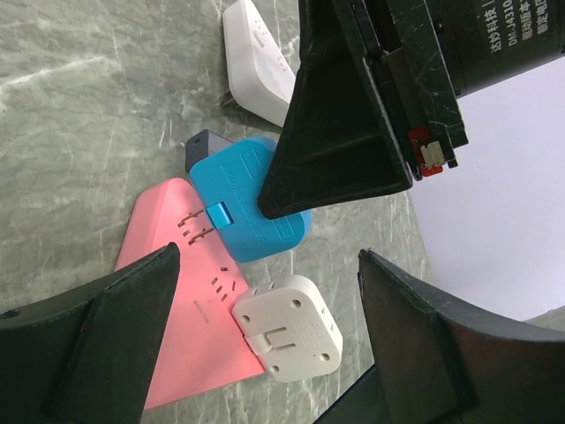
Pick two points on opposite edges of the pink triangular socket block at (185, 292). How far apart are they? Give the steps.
Actual size ~ 12.2 cm
Endpoints: (163, 182), (205, 390)
Size in pixels = sqrt((205 - 163)**2 + (390 - 182)**2) = 212 px
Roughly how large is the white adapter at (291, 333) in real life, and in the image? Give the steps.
Actual size ~ 6.5 cm
Endpoints: (266, 283), (314, 377)
Size in pixels = sqrt((314 - 266)**2 + (377 - 283)**2) = 106 px
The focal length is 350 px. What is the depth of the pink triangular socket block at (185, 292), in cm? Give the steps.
Distance = focal length * actual size / size in pixels = 350 * 12.2 / 212 = 20.1 cm
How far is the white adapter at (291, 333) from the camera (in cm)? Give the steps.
Distance = focal length * actual size / size in pixels = 350 * 6.5 / 106 = 21.5 cm
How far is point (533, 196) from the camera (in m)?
0.633
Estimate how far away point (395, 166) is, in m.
0.133
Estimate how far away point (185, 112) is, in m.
0.287
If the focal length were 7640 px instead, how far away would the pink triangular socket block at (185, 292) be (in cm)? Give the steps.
Distance = focal length * actual size / size in pixels = 7640 * 12.2 / 212 = 439.7 cm
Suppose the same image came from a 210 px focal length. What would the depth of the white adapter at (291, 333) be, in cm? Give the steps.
Distance = focal length * actual size / size in pixels = 210 * 6.5 / 106 = 12.9 cm
